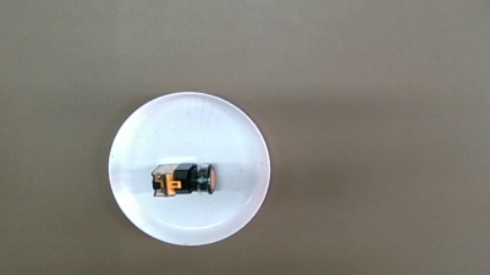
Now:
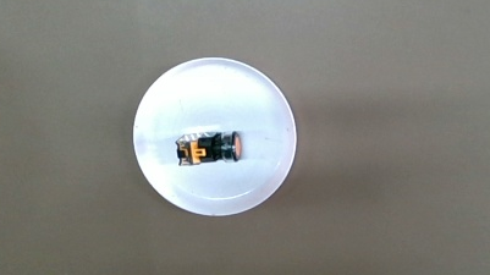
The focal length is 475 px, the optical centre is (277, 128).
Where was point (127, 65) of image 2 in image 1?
[105, 94]
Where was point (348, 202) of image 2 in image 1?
[318, 233]
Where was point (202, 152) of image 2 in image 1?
[177, 184]
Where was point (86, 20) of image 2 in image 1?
[64, 48]
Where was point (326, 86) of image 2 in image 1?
[301, 121]
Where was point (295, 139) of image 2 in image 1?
[268, 170]
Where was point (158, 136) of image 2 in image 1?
[133, 165]
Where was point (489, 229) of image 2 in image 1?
[450, 260]
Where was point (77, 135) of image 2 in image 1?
[51, 161]
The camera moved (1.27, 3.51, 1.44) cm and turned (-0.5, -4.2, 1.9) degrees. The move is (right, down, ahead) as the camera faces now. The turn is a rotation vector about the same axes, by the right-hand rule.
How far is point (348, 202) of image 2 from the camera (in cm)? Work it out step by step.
Same point in image 1: (318, 233)
Lens distortion: small
With the camera's turn undone = (318, 233) rotated by (0.5, 4.2, -1.9) degrees = (357, 228)
Parallax in y = 228 - 202 = 26 px
Pixels from centre = 228 - 128 = 100 px
Depth = (focal length * move down - pixels from centre * move ahead) / parallax = (475 * 3.51 - 100 * 1.44) / 26 = (1667.25 - 144) / 26 = 1523.25 / 26 = 58.6 cm
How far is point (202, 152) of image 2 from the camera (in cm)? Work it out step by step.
Same point in image 1: (177, 184)
Lens distortion: small
With the camera's turn undone = (177, 184) rotated by (0.5, 4.2, -1.9) degrees = (215, 182)
Parallax in y = 182 - 152 = 30 px
Pixels from centre = 182 - 128 = 54 px
Depth = (focal length * move down - pixels from centre * move ahead) / parallax = (475 * 3.51 - 54 * 1.44) / 30 = (1667.25 - 77.76) / 30 = 1589.49 / 30 = 53.0 cm
